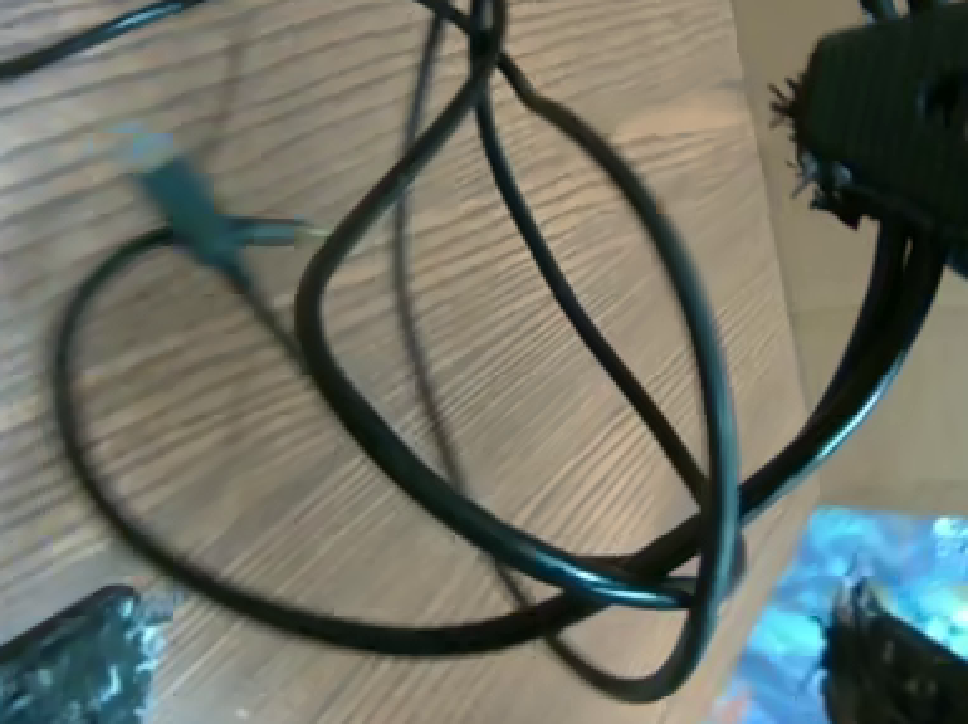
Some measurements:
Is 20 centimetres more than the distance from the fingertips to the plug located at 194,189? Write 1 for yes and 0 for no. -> 0
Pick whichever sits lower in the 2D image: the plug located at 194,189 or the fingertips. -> the fingertips
